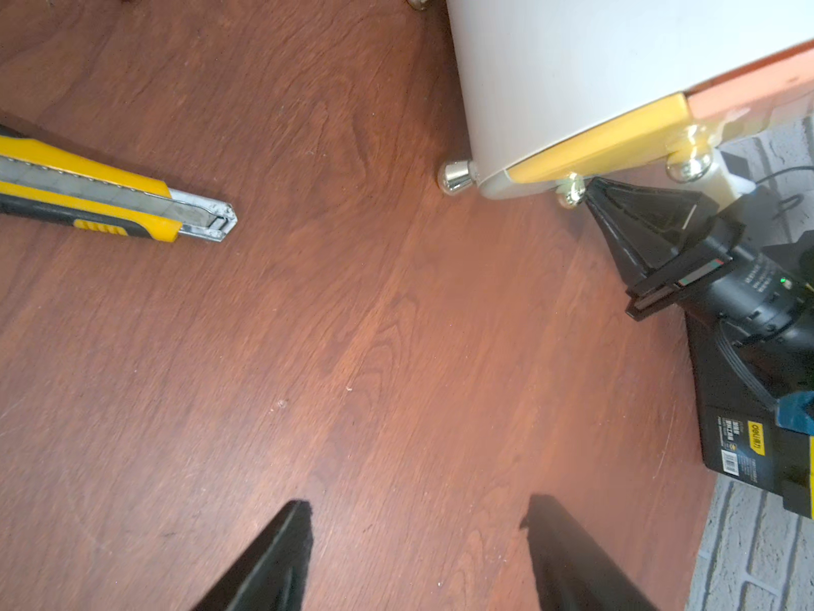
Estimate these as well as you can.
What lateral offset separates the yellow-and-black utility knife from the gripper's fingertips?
left 163 mm
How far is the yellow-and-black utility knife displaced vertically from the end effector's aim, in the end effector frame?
up 65 mm
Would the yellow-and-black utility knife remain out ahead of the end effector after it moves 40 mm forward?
yes
